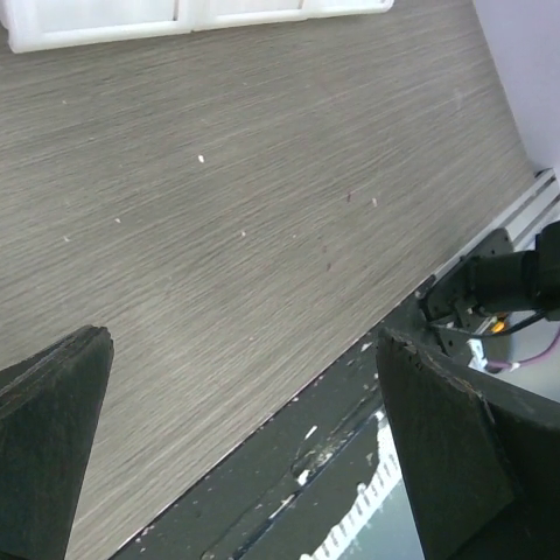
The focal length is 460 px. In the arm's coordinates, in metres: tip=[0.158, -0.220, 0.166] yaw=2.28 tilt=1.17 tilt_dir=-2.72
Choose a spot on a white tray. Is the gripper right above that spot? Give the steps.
White tray: pixel (37, 23)
Going straight down, the gripper lands at: (100, 355)
Offset right in the picture ~ -0.058 m
Offset up in the picture ~ 0.169 m
Picture right, in the arm's axes = (cos(yaw), sin(yaw)) = (cos(2.28), sin(2.28)) = (-0.651, 0.759)
Picture up, in the arm's axes = (-sin(yaw), cos(yaw)) = (-0.759, -0.651)
Move = offset right * picture right + offset up * picture up = -0.058 * (-0.651, 0.759) + 0.169 * (-0.759, -0.651) = (-0.091, -0.154) m
Target = tip + move = (0.158, -0.220) + (-0.091, -0.154) = (0.067, -0.374) m
Distance to move = sqrt((-0.091)**2 + (-0.154)**2) = 0.179 m
Lined up (within 0.02 m)? 0.179 >= 0.02, so no
